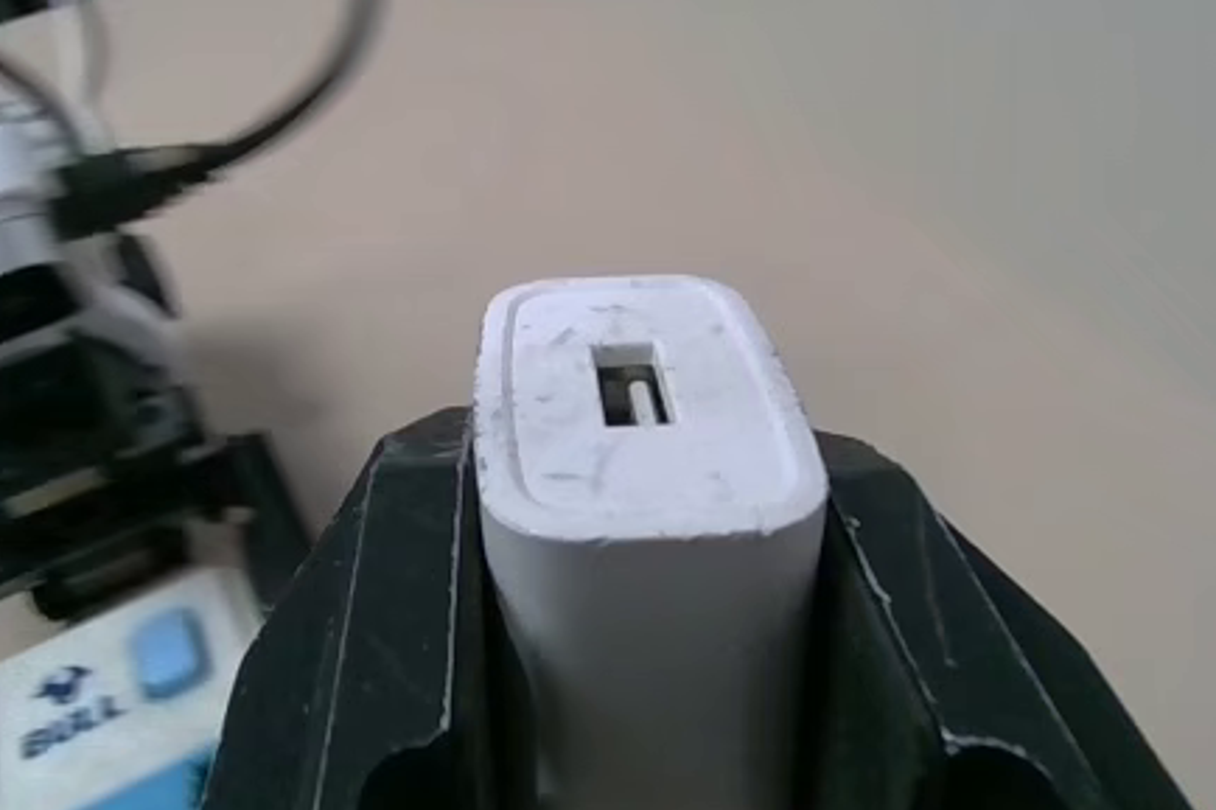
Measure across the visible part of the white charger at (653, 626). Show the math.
Real span ≈ 1.8 cm
Endpoints: (511, 626), (802, 626)
Apparent span = 802 - 511 = 291 px
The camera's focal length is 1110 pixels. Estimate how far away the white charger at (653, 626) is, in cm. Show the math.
Distance = focal length × real span / apparent span = 1110 × 1.8 / 291 = 6.9 cm
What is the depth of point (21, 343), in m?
0.236
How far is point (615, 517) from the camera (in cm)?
6.6
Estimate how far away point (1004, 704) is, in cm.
6.1
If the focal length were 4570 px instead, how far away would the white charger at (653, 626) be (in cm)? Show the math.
Distance = focal length × real span / apparent span = 4570 × 1.8 / 291 = 28.3 cm
